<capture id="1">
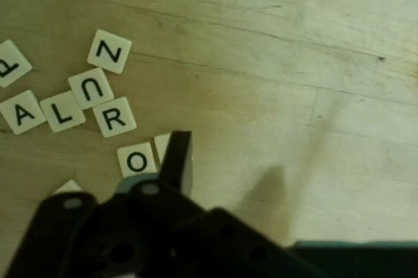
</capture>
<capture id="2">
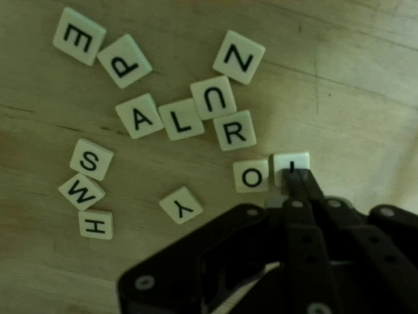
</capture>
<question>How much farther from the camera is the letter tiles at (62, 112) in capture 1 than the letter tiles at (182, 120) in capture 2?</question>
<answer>7.1 centimeters</answer>
